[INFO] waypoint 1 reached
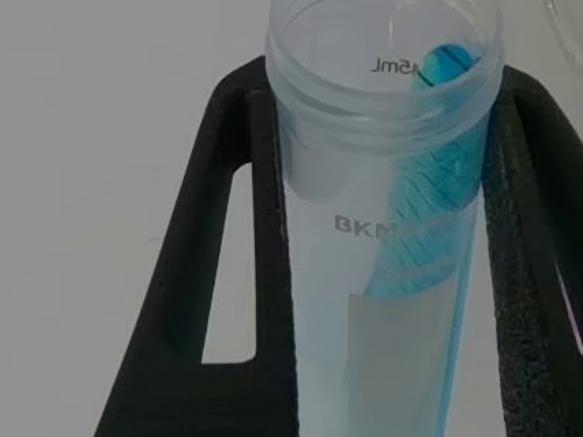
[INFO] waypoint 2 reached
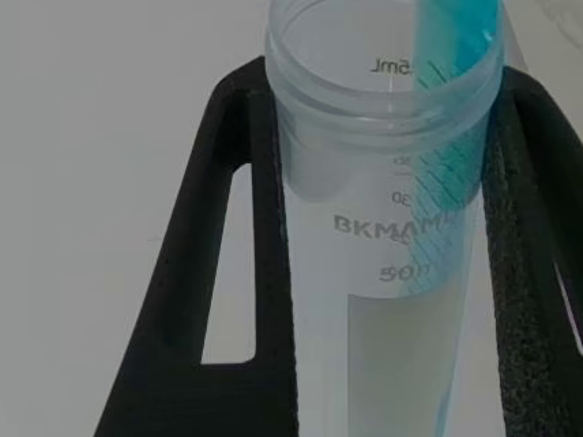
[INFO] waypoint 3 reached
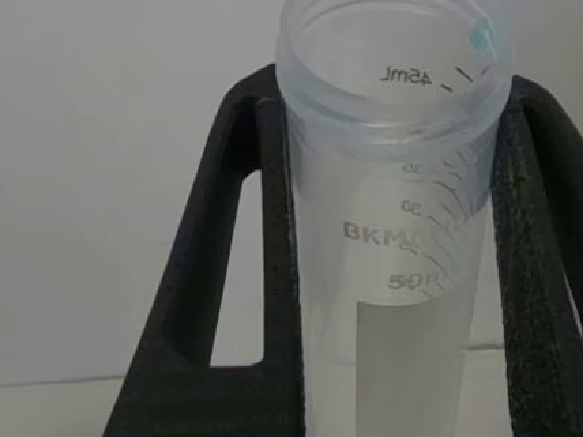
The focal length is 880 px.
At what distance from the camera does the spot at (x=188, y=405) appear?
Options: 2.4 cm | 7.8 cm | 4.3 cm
7.8 cm
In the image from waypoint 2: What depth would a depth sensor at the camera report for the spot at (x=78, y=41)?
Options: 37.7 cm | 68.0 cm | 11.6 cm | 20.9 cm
37.7 cm
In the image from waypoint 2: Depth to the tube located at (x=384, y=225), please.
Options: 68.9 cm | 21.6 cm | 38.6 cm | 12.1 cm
12.1 cm
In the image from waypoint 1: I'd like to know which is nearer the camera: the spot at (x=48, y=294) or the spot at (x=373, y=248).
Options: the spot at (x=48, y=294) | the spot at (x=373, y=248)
the spot at (x=373, y=248)
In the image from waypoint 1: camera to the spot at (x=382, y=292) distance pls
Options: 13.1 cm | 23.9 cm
13.1 cm
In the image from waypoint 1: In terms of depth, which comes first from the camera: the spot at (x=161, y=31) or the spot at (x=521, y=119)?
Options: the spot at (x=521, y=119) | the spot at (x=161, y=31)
the spot at (x=521, y=119)
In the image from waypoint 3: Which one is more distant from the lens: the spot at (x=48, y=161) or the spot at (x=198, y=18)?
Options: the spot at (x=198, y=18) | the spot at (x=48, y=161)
the spot at (x=48, y=161)
